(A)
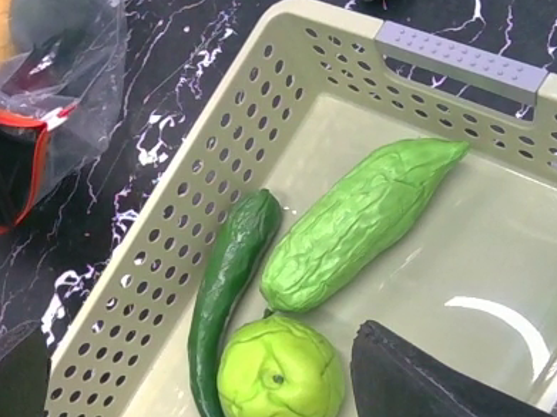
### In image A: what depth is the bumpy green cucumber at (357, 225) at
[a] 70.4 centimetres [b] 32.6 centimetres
b

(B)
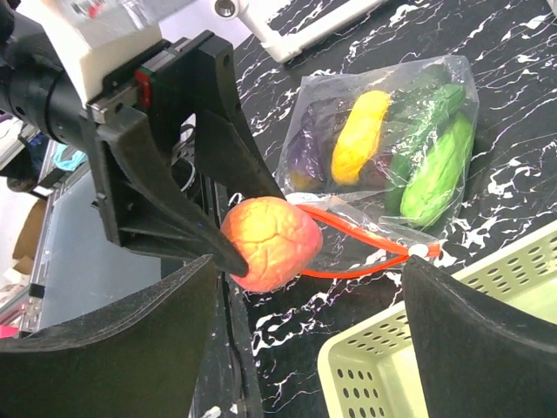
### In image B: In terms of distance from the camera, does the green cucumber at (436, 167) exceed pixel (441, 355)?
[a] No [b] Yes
b

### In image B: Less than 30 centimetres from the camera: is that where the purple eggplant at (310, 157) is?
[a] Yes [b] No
b

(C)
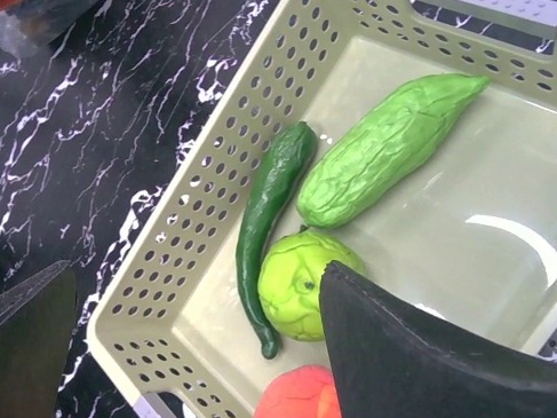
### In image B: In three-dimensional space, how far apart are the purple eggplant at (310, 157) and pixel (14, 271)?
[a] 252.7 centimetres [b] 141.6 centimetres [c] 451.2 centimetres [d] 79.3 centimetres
a

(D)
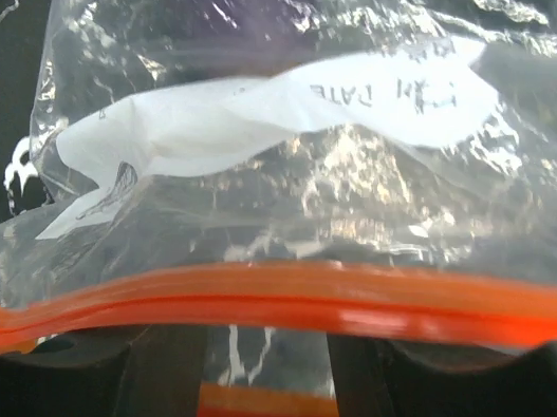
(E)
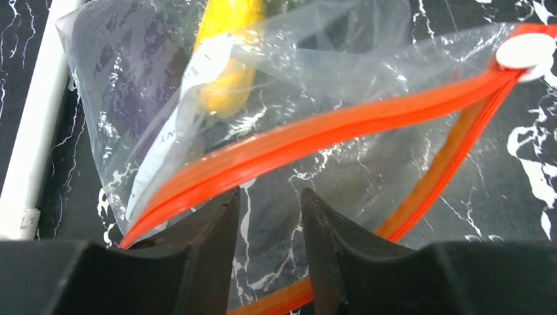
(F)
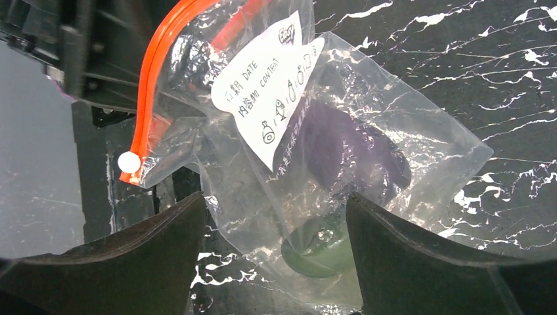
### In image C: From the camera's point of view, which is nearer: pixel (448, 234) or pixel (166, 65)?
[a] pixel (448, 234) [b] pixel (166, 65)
a

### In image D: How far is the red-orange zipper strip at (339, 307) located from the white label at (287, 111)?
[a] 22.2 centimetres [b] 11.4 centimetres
b

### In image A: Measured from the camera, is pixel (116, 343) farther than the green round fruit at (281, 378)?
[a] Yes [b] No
a

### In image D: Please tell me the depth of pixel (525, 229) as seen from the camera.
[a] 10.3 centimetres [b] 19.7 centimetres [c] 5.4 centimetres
b

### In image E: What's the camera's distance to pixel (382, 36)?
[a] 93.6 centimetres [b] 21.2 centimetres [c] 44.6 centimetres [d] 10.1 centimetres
b

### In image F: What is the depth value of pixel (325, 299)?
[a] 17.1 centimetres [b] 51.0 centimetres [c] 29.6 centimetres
c

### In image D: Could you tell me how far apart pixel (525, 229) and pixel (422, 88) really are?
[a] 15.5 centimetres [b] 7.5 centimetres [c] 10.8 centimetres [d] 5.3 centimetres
b

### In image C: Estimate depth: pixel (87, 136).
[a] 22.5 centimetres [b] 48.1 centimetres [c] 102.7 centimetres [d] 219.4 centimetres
b

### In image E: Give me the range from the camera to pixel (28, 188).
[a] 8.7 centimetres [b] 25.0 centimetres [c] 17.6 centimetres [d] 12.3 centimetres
b

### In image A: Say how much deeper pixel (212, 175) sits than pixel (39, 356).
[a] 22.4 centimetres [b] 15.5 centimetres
a

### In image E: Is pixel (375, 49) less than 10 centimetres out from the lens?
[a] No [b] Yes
a

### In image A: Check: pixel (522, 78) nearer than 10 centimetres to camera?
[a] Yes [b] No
b

